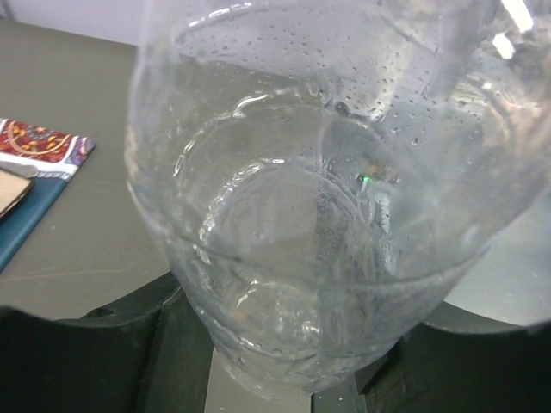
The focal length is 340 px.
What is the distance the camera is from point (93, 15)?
0.727 m

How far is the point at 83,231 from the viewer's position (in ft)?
1.537

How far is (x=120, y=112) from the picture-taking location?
61.5 centimetres

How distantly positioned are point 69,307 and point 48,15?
0.689m

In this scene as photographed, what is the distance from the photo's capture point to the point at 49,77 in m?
0.638

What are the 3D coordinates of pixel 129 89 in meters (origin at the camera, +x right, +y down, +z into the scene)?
(-0.295, -0.231, 0.654)

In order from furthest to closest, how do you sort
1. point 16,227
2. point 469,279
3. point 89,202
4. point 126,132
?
point 126,132 > point 469,279 > point 89,202 > point 16,227

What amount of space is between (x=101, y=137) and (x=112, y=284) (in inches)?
10.83

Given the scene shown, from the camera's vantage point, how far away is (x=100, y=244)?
1.512 feet

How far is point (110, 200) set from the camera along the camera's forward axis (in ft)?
1.657

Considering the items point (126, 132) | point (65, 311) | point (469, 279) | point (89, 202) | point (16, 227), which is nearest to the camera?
point (65, 311)

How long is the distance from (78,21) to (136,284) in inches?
25.57

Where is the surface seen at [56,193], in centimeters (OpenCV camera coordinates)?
(-32.8, -2.1, 48.9)

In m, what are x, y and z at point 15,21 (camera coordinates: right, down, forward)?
(-0.571, -0.399, 0.720)

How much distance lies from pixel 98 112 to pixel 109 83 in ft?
0.296

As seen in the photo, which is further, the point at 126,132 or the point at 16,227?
the point at 126,132

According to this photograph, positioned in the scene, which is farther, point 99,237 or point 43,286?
point 99,237

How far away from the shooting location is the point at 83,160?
1.748 feet

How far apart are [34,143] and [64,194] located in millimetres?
116

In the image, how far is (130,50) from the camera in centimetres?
73.1

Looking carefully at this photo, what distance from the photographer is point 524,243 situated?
0.595 m

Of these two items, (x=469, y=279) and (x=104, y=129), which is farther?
(x=104, y=129)

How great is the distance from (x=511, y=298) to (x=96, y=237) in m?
0.630
